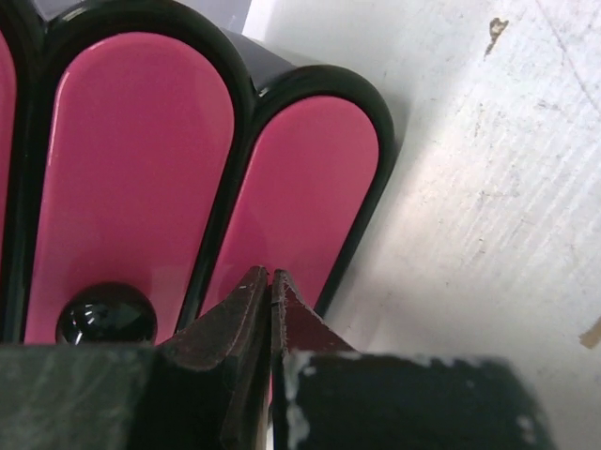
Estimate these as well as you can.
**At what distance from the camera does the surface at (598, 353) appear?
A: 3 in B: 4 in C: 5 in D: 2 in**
B

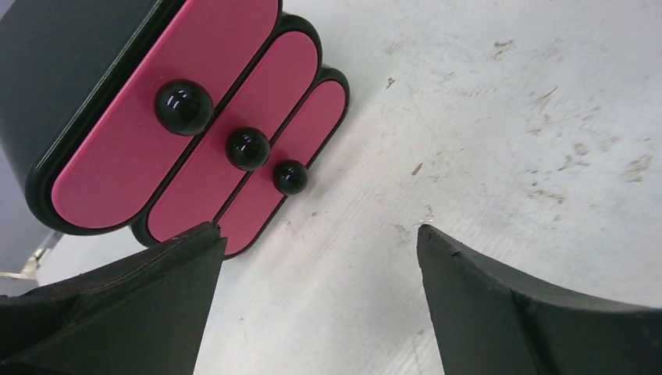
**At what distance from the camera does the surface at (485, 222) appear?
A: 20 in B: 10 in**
B

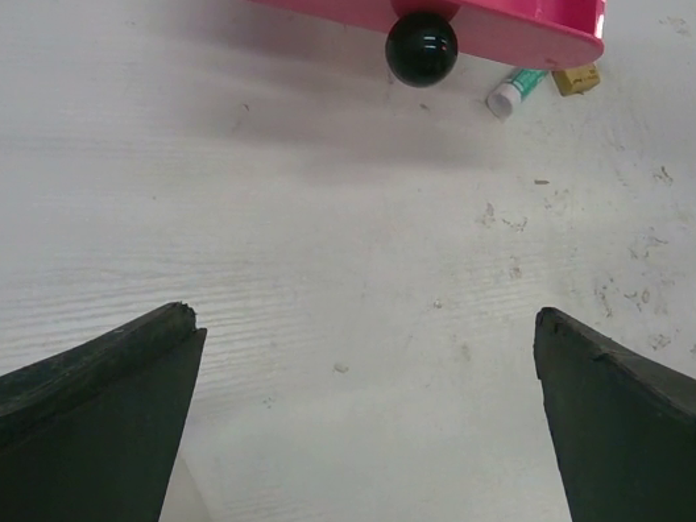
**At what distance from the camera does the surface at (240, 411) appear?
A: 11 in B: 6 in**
A

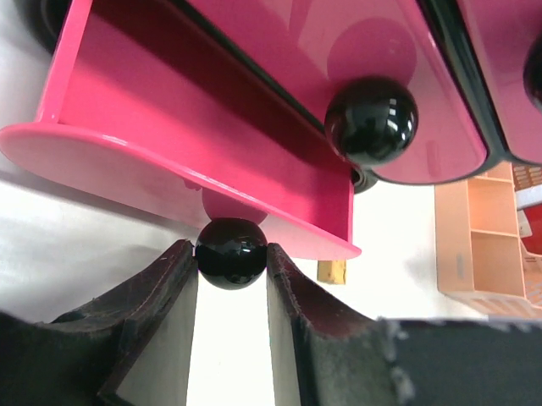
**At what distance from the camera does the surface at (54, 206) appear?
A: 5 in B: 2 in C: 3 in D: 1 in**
A

